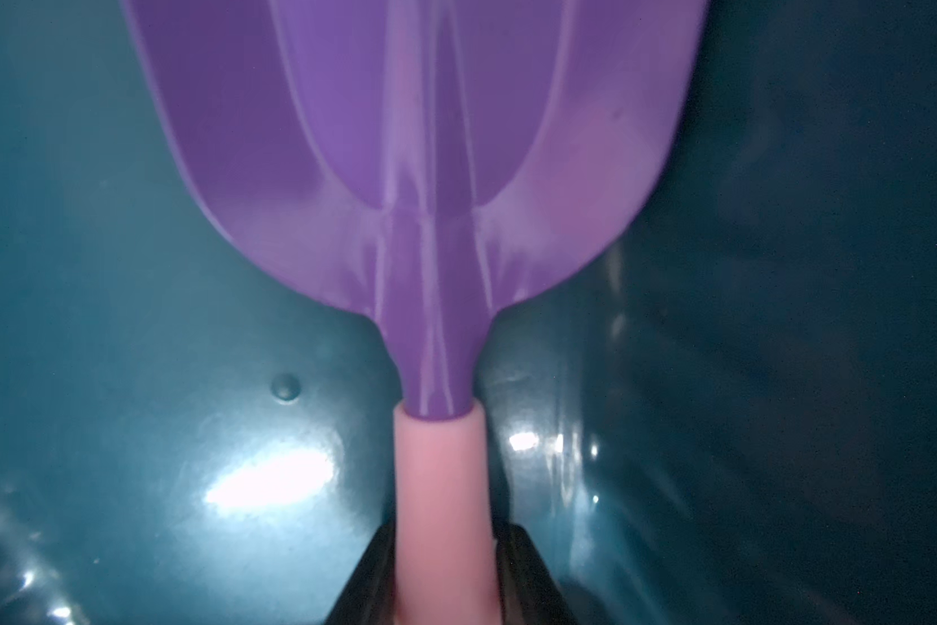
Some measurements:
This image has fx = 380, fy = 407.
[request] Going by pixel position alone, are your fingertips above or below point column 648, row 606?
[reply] above
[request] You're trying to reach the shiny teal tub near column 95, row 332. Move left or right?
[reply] left
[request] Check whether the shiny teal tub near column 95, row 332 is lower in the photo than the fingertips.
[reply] no
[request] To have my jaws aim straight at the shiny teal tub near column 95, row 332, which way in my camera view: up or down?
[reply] up
